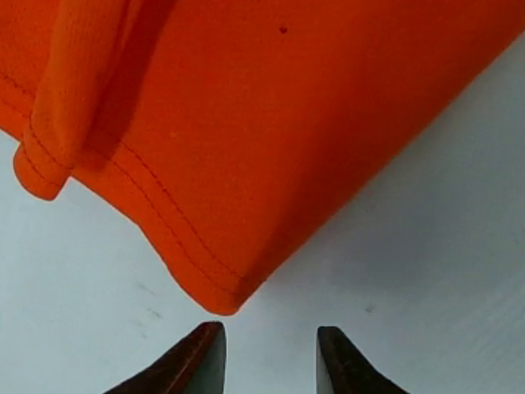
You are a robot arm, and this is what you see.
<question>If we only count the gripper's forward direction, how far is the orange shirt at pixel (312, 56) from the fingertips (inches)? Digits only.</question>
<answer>1.0</answer>
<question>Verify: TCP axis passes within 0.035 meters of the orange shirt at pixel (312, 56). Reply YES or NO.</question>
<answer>NO</answer>
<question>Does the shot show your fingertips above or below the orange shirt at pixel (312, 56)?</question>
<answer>below</answer>
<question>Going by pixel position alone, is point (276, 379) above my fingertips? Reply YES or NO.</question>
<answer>NO</answer>
